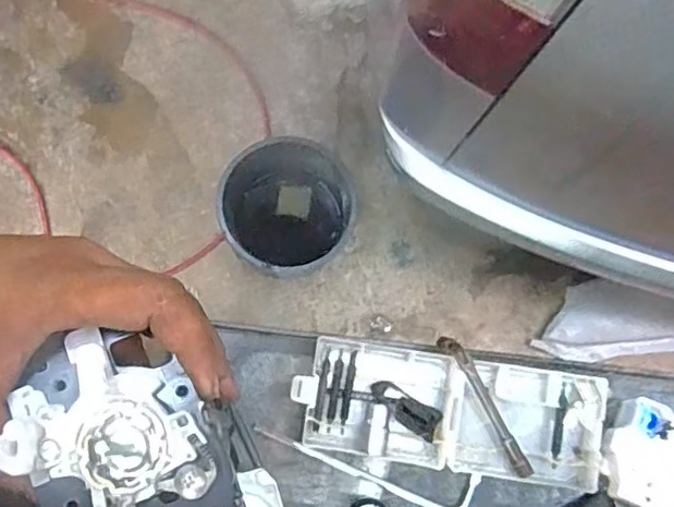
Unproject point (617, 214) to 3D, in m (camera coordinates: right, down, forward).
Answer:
(0.502, -0.066, 1.261)

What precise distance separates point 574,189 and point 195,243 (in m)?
0.777

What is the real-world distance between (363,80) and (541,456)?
122.0 centimetres

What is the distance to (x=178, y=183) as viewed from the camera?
148.9 cm

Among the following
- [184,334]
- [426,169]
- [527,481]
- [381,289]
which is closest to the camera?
[184,334]

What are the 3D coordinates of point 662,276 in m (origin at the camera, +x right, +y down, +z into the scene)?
(0.507, 0.041, 1.099)

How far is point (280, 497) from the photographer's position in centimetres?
46.7

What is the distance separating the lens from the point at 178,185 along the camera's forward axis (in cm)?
148.9

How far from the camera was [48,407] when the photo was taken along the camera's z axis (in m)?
0.254

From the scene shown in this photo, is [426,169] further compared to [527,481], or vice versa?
[426,169]

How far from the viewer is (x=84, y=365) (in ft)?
0.839

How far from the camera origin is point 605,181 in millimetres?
1213

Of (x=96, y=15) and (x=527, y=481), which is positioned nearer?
(x=527, y=481)

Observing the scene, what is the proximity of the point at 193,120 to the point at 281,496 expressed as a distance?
3.870 feet

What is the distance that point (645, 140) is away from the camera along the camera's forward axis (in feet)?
3.771

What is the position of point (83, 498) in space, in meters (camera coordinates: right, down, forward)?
(-0.104, 0.100, 0.245)

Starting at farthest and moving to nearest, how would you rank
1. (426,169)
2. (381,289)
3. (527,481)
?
(381,289), (426,169), (527,481)

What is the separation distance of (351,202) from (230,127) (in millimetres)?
383

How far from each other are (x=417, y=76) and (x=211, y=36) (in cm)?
70.0

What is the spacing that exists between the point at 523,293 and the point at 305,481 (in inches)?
42.75

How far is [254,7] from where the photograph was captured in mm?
1609

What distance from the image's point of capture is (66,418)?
9.83 inches
